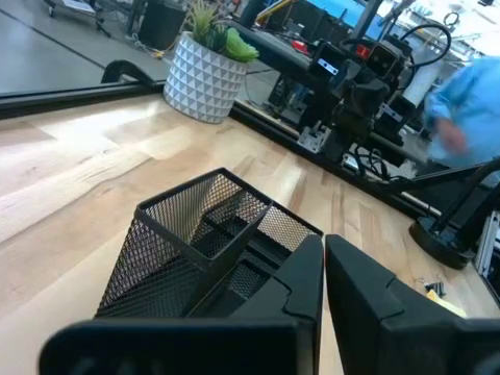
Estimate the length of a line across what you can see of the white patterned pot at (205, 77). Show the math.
Real size ≈ 11.7 cm
Edges: (171, 65), (236, 96)
Size in pixels = √((236 − 171)² + (96 − 65)²) = 72 px
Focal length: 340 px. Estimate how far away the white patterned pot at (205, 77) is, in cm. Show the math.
Depth = focal length × real size / size in pixels = 340 × 11.7 / 72 = 55.2 cm
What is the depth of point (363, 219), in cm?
50.4
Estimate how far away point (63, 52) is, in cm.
230.2
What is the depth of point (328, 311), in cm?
30.9
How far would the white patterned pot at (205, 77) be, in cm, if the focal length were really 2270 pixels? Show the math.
Depth = focal length × real size / size in pixels = 2270 × 11.7 / 72 = 368.9 cm
